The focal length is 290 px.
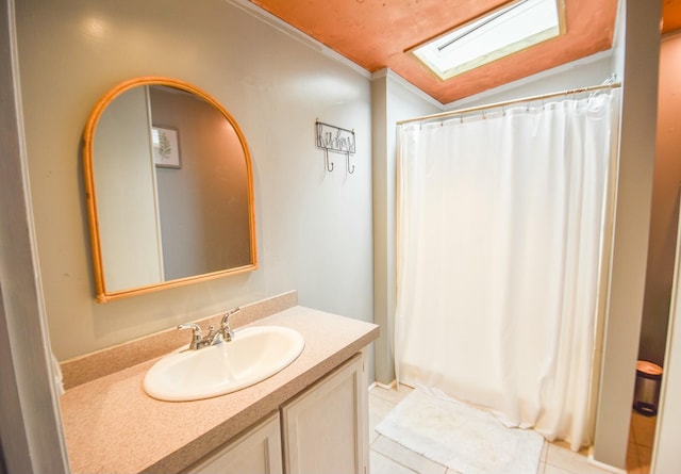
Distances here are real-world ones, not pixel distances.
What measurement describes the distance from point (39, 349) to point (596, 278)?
2.14 m

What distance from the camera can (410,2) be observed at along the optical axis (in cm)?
141

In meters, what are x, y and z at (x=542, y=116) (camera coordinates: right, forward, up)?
(1.18, 1.69, 0.70)

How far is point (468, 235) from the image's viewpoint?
196 centimetres

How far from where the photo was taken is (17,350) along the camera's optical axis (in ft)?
1.13

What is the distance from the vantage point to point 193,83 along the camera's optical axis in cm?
118

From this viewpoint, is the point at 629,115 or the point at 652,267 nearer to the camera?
the point at 629,115

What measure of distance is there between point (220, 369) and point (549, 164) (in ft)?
6.57

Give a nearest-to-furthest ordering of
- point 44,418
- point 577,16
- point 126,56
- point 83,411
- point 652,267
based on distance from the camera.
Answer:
point 44,418 → point 83,411 → point 126,56 → point 577,16 → point 652,267

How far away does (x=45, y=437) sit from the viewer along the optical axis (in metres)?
0.37

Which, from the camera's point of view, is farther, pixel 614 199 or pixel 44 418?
pixel 614 199

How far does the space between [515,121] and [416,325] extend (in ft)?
4.98

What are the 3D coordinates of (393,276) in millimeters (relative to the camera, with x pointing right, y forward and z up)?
(407, 2248, -304)

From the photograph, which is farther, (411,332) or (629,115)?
(411,332)

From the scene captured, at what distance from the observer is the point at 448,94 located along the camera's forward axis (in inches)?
103

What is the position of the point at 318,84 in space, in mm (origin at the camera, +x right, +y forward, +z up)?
(-128, 1708, 894)

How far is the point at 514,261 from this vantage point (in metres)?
1.83

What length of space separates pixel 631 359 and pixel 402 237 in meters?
1.37

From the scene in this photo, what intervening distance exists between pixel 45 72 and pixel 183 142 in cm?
40

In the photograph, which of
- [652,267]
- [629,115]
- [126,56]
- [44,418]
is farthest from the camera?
[652,267]

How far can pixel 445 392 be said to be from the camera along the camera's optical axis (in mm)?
2137

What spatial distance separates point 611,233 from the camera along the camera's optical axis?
1496 mm

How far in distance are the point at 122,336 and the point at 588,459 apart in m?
2.37
